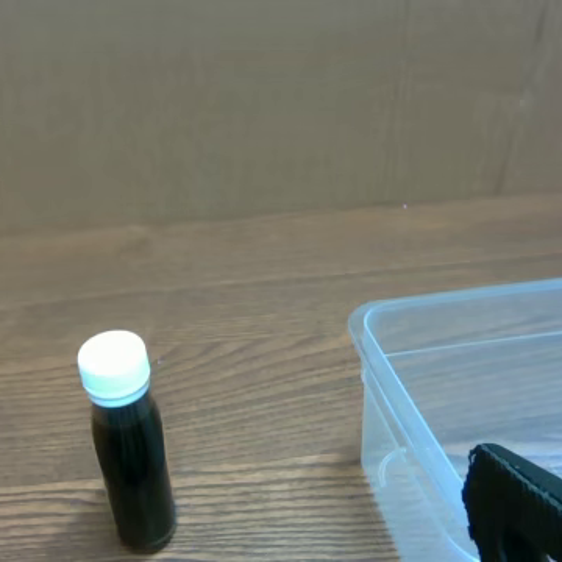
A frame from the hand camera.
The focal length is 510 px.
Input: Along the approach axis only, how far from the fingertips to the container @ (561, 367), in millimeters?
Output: Around 160 mm forward.
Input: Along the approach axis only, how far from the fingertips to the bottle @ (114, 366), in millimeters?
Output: Around 101 mm forward.
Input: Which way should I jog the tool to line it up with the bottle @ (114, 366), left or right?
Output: My answer: left.
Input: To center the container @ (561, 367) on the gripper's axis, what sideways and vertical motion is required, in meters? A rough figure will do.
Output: It's 0.19 m right and 0.09 m down in the gripper's frame.
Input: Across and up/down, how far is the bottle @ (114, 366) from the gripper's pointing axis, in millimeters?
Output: In the end effector's frame, pointing the fingers straight at the bottle @ (114, 366) calls for a shift of 43 mm left and 50 mm down.
